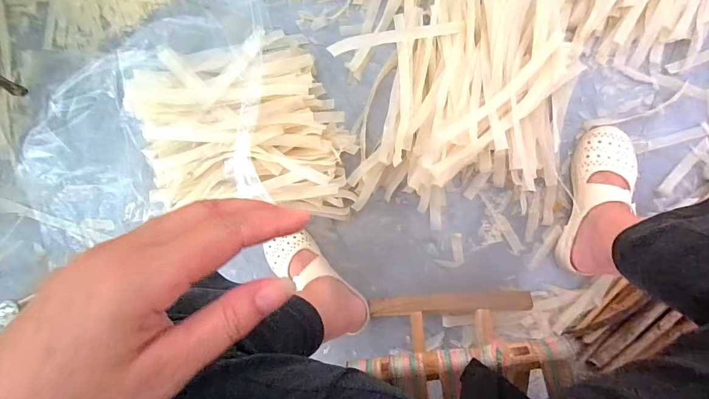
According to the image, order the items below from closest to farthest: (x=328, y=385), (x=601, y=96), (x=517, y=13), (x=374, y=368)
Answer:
(x=328, y=385)
(x=374, y=368)
(x=517, y=13)
(x=601, y=96)

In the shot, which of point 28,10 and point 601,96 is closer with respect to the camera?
point 601,96

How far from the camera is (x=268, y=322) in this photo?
0.358 m

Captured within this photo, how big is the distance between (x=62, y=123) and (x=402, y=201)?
2.134 feet

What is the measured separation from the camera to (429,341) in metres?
0.608

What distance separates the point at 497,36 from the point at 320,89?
0.295 metres

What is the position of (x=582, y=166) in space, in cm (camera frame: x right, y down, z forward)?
(36.9, -5.4, 55.4)

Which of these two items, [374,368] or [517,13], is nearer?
[374,368]

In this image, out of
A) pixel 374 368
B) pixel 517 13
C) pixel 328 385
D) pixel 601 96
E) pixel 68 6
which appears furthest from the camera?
pixel 68 6

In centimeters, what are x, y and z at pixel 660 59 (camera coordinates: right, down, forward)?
(50.6, -23.2, 56.4)

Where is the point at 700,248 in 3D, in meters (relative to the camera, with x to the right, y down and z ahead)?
(0.299, 0.042, 0.296)

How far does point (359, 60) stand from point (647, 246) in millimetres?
483

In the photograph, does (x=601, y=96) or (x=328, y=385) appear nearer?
(x=328, y=385)

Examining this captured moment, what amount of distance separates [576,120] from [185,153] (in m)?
0.669

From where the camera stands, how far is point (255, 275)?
644 mm

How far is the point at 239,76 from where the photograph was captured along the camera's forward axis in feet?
1.780

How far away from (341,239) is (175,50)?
42.5 centimetres

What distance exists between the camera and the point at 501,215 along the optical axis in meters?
0.597

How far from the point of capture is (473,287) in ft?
1.959

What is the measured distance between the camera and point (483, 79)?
54.0cm

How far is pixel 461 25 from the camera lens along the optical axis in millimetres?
554

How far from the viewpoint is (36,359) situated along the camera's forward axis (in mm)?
118

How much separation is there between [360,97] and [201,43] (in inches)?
11.09
